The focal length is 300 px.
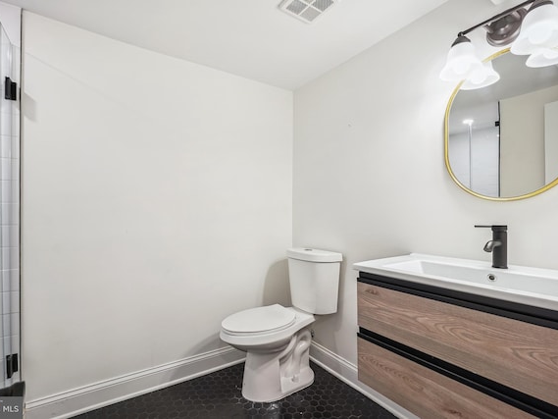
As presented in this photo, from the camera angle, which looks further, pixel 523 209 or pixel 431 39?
pixel 431 39

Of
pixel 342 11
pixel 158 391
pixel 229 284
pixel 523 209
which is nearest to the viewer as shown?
pixel 523 209

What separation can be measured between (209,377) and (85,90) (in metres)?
1.99

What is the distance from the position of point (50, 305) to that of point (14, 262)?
29 cm

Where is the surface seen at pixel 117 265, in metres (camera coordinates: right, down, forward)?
(-0.99, 0.34, 1.78)

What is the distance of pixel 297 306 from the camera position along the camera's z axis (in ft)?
6.94

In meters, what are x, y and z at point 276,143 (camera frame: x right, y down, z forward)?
(-0.03, -0.55, 2.48)

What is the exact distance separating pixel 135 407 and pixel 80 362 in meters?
0.41

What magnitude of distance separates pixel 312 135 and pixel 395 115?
73 centimetres

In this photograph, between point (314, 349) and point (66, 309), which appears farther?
point (314, 349)

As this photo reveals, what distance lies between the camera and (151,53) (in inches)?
75.3

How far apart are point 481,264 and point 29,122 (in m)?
2.34

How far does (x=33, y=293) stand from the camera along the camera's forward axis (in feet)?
5.05

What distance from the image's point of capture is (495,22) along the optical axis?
4.32ft

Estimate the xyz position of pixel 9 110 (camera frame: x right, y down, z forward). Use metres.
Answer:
(-1.38, -0.51, 1.47)

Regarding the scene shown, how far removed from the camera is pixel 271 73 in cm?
225

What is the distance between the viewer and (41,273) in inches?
61.4

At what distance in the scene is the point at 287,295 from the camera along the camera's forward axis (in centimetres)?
253

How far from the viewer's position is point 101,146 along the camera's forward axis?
1.74 m

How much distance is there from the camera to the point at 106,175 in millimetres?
1753

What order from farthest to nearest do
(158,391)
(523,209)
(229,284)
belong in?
(229,284)
(158,391)
(523,209)

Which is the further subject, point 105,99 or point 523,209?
point 105,99

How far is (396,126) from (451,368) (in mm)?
1265
